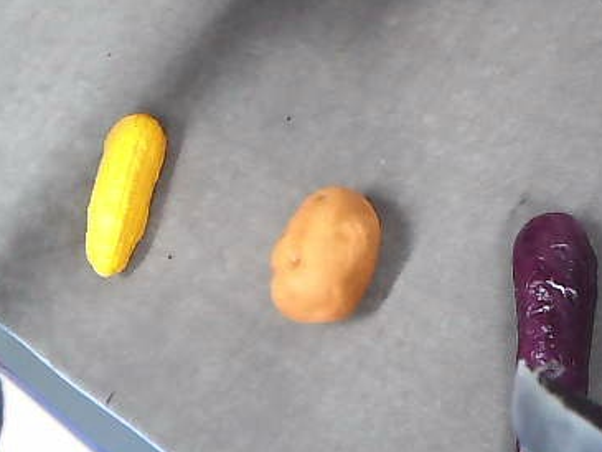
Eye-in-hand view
[request] How far off is the eggplant from the hand's fingertips (millimetres)? Just the number.
[reply] 310
